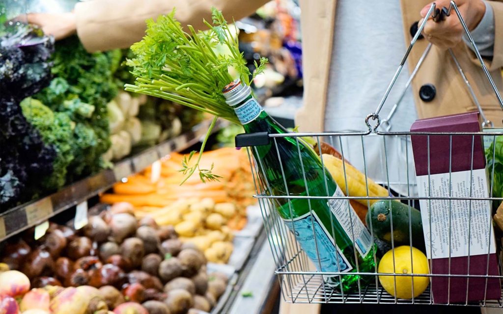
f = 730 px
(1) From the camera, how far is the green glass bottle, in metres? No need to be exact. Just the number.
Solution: 0.94
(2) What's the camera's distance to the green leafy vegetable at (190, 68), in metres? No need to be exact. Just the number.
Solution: 0.84
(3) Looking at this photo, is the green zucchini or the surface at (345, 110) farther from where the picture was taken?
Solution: surface at (345, 110)
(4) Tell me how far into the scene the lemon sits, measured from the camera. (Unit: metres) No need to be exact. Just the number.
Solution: 0.86
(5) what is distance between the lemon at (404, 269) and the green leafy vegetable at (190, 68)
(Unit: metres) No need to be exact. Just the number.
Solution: 0.34
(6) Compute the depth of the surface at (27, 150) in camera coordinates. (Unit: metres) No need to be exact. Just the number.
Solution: 1.27
